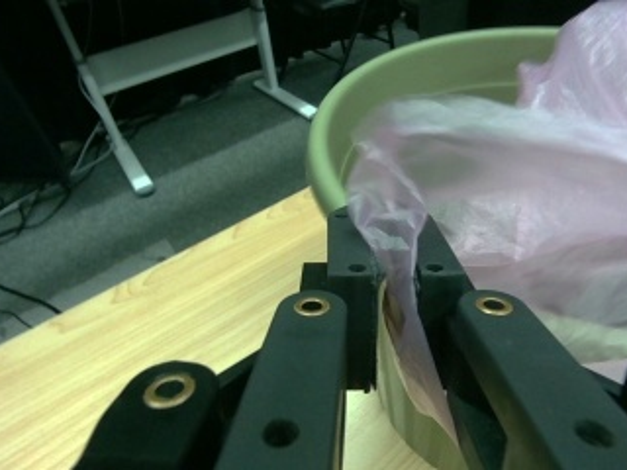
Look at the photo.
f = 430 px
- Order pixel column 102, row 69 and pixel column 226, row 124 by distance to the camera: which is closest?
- Pixel column 102, row 69.
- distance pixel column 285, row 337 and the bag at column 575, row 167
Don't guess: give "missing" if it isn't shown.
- About 149 mm.
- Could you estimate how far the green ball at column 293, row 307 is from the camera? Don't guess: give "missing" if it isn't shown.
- missing
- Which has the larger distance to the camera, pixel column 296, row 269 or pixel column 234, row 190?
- Pixel column 234, row 190.
